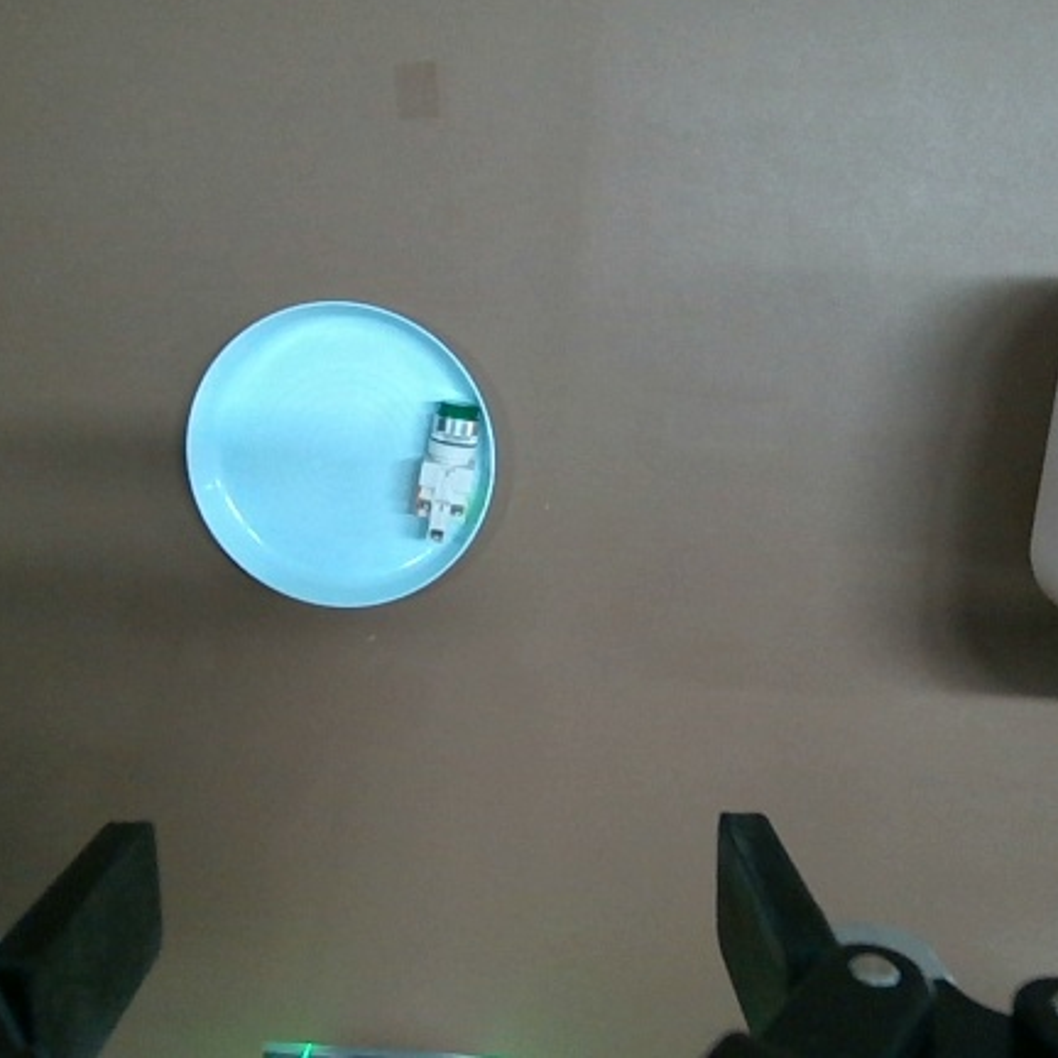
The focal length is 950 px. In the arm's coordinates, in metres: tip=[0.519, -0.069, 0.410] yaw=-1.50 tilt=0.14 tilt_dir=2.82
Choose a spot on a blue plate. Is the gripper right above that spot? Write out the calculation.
Blue plate: pixel (312, 410)
Going straight down, the gripper lands at: (522, 432)
Error right in the picture ≈ -0.126 m
Error up in the picture ≈ 0.017 m
Picture right, in the arm's axes = (cos(yaw), sin(yaw)) = (cos(-1.50), sin(-1.50)) = (0.071, -0.997)
Picture up, in the arm's axes = (-sin(yaw), cos(yaw)) = (0.997, 0.071)
Move = error right × picture right + error up × picture up = -0.126 × (0.071, -0.997) + 0.017 × (0.997, 0.071) = (0.008, 0.127) m
Goal = tip + move = (0.519, -0.069) + (0.008, 0.127) = (0.527, 0.058) m
Distance to move = √(0.008² + 0.127²) = 0.127 m
Lined up (within 0.02 m)? 0.127 ≥ 0.02, so no
